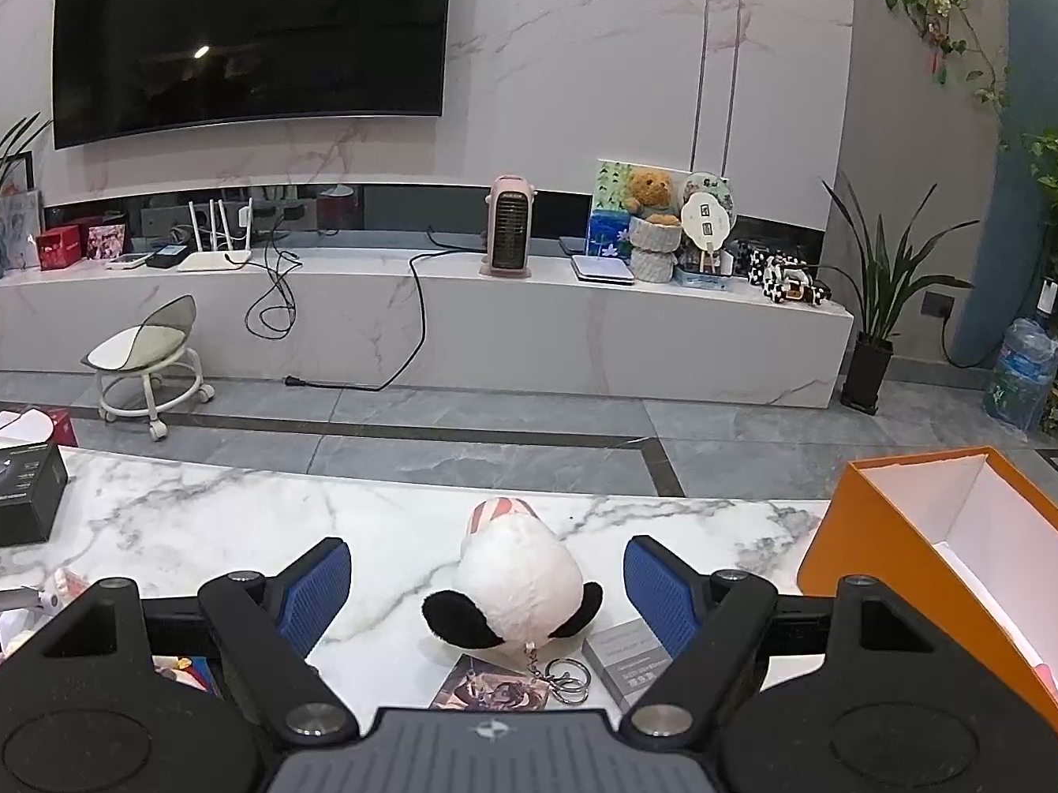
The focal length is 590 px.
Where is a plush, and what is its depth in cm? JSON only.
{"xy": [520, 591], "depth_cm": 33.1}
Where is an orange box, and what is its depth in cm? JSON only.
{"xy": [954, 530], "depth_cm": 43.6}
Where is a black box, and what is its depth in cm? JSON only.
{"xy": [20, 480], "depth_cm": 38.9}
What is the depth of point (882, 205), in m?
1.529
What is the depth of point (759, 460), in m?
1.323
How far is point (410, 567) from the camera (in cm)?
42.4
